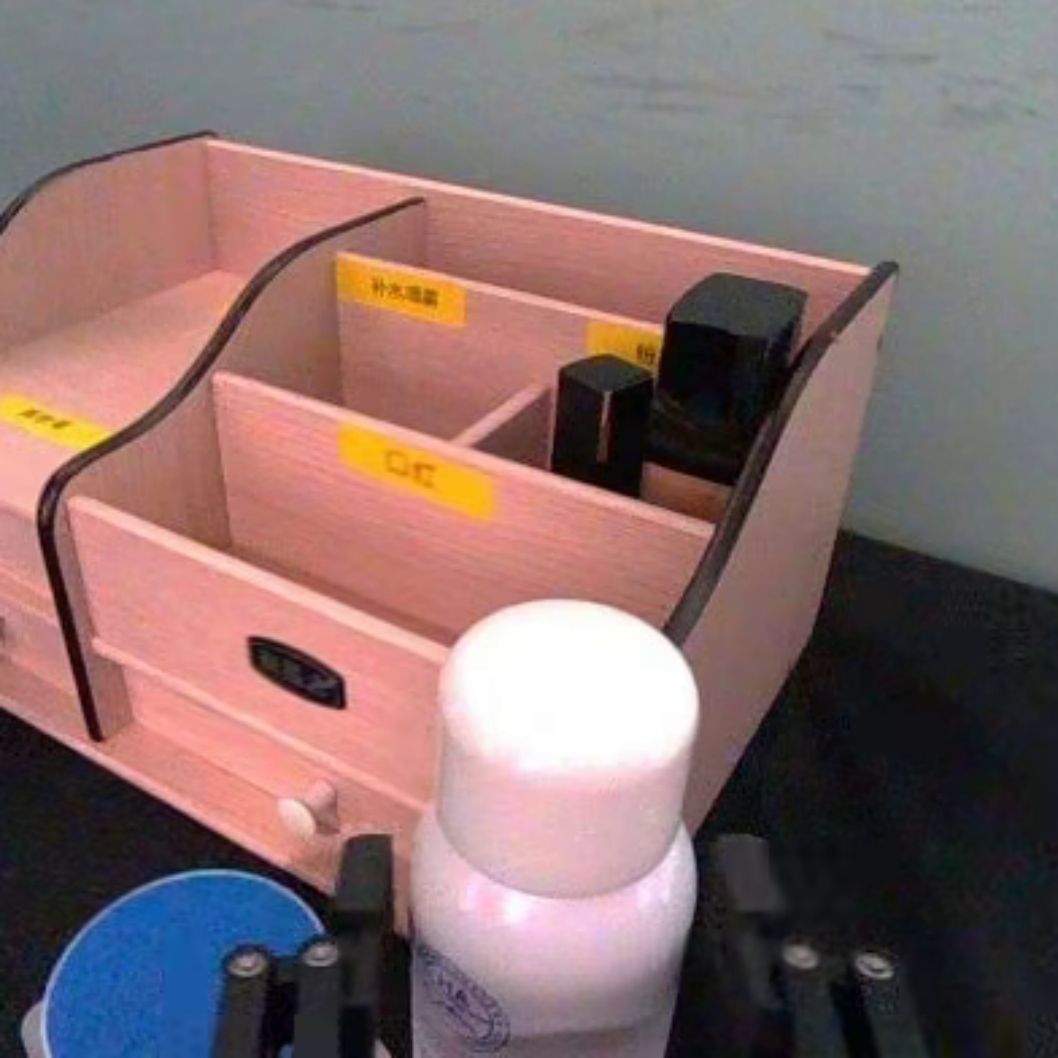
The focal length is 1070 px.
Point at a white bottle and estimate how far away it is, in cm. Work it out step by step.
Position in the image: (554, 862)
Endpoints: (414, 853), (692, 857)
Span in pixels = sqrt((692 - 414)^2 + (857 - 853)^2) = 278 px
Actual span ≈ 4.0 cm
Distance = focal length * actual span / span in pixels = 1070 * 4.0 / 278 = 15.4 cm
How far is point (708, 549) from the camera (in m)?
0.237
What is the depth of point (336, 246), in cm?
34.3
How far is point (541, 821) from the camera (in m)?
0.140
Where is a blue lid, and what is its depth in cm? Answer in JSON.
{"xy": [136, 986], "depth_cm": 20.2}
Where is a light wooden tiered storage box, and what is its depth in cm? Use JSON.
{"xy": [190, 487], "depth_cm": 31.9}
